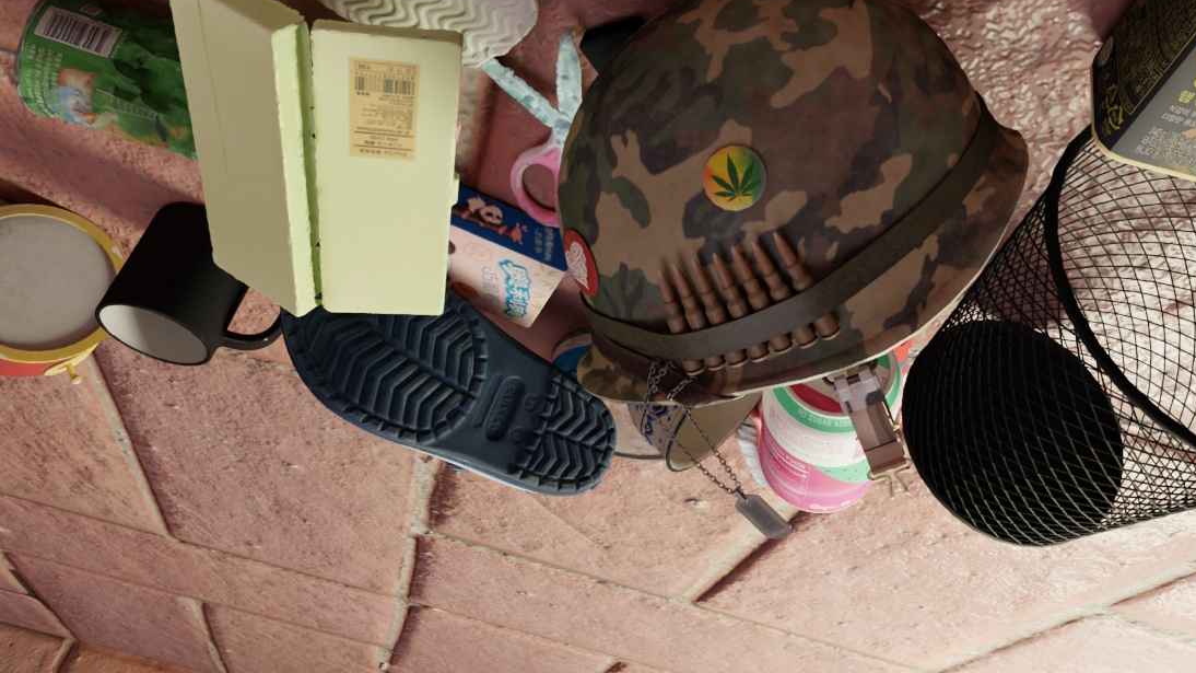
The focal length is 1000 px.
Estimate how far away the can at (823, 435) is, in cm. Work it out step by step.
Opposite edges: (909, 342), (783, 500)
Actual size ~ 13.8 cm
Size in pixels = sqrt((909 - 783)**2 + (500 - 342)**2) = 202 px
Distance from the camera = focal length * actual size / size in pixels = 1000 * 13.8 / 202 = 68.3 cm
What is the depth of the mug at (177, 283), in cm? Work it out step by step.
Opposite edges: (164, 205), (260, 349)
Actual size ~ 12.3 cm
Size in pixels = sqrt((260 - 164)**2 + (349 - 205)**2) = 173 px
Distance from the camera = focal length * actual size / size in pixels = 1000 * 12.3 / 173 = 71.1 cm
